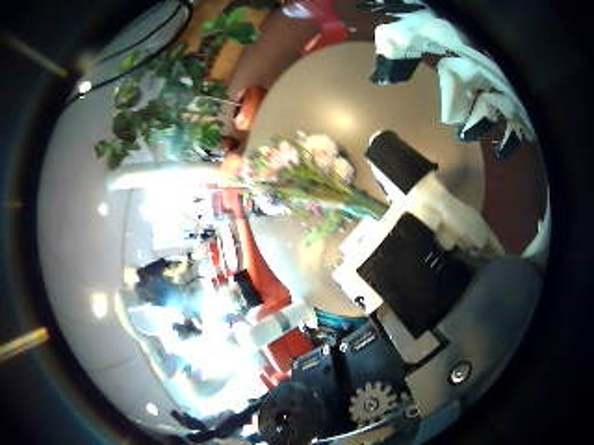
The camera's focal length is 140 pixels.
Distance from point 190,323 to point 182,292 in metres? Tell me briefly.
Straight-line distance, point 182,292 to point 190,323: 0.078 m.
Distance from point 323,266 to point 260,297 in metres? Tell me briefly.
Straight-line distance, point 260,297 to point 323,266: 1.032 m.
Distance from point 275,319 to point 294,262 in metres? Tell me briefly.
Straight-line distance, point 294,262 to point 275,319: 0.251 m.
Depth to point 275,319, please. [metres] Tell me briefly.
Relative to the camera, point 275,319 sits at a depth of 0.472 m.
So how far away from us is point 260,297 in this picture in metres? Tell me briefly.
Point 260,297 lies at roughly 1.151 m from the camera.
